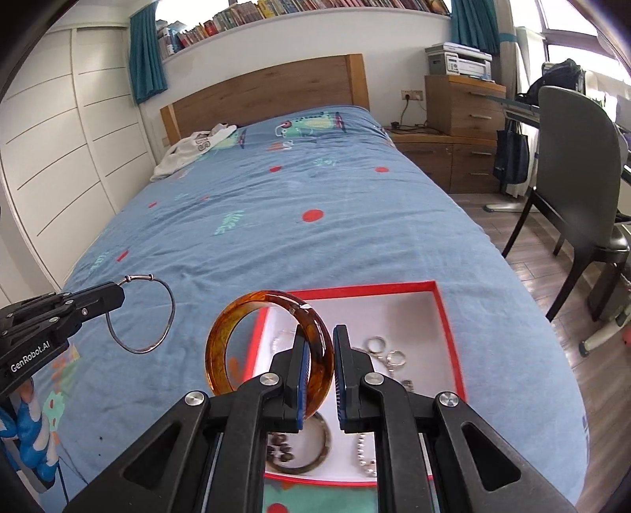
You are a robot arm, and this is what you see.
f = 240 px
Operator: depth check: the spot at pixel (276,246) beyond the spot at pixel (167,224)? Write 1 for yes and 0 for no.
Robot: 0
Operator: Going by depth from the camera, is the spot at pixel (281,330) the nearer one relative to the spot at pixel (483,201)? Write 1 for yes and 0 for no.
Robot: 1
Operator: distance from camera to the spot at pixel (330,95) in m? Number only.
Robot: 1.358
Operator: Can you tell how far the spot at pixel (463,251) is from the camera in m? Number only.
Robot: 0.346
Operator: What's the depth to the spot at pixel (364,315) in m? Number only.
Robot: 0.285
Operator: How far do you reckon the spot at pixel (281,330) is from the spot at pixel (330,95) in m? Number only.
Robot: 1.657
Operator: What distance is there between the spot at pixel (276,246) and the spot at pixel (463,251) in m? Number only.
Robot: 0.320
